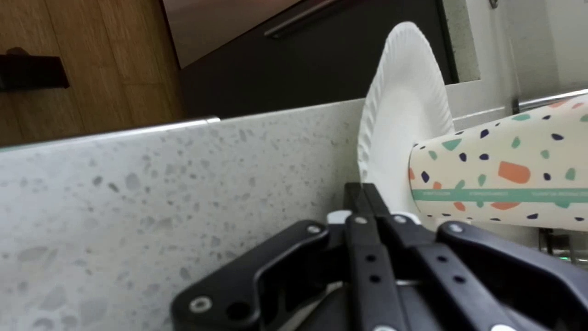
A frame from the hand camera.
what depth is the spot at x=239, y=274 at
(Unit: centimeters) I'd say 9.7 cm.
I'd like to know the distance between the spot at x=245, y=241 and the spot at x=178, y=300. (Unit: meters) My estimate is 0.037 m.
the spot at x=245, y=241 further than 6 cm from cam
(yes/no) yes
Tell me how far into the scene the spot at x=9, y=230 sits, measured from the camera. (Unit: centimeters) 7.2 cm, roughly.
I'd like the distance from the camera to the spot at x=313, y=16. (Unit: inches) Approximately 28.1 in.
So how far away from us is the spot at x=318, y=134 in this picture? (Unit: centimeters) 16.6 cm.
